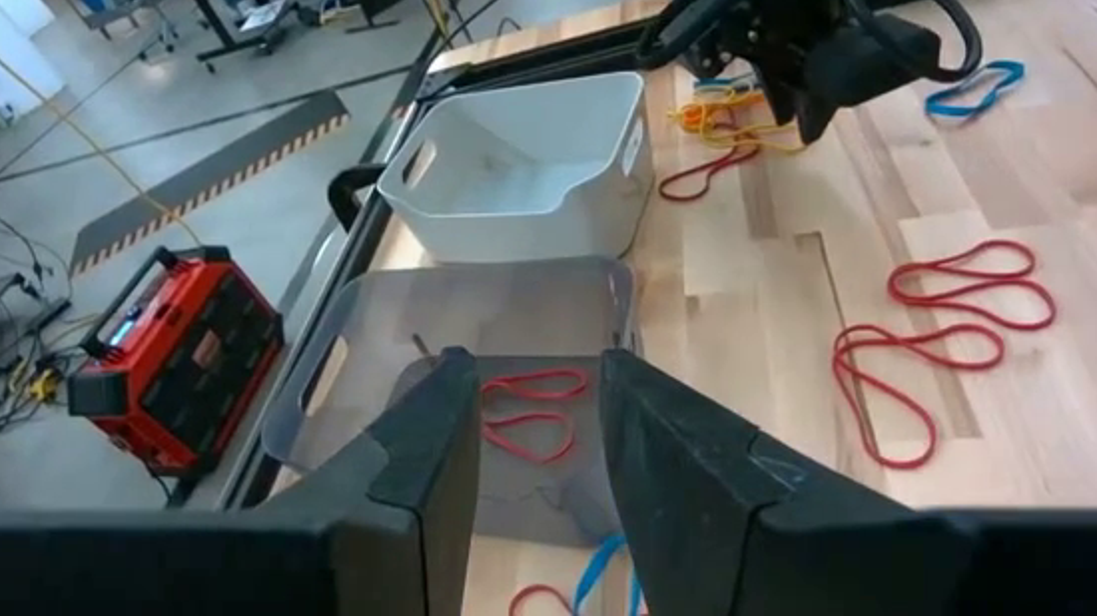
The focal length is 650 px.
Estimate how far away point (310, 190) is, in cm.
272.6
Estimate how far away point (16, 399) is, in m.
2.35
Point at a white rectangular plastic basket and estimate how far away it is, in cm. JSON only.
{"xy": [527, 186], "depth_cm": 58.0}
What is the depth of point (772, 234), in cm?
43.3
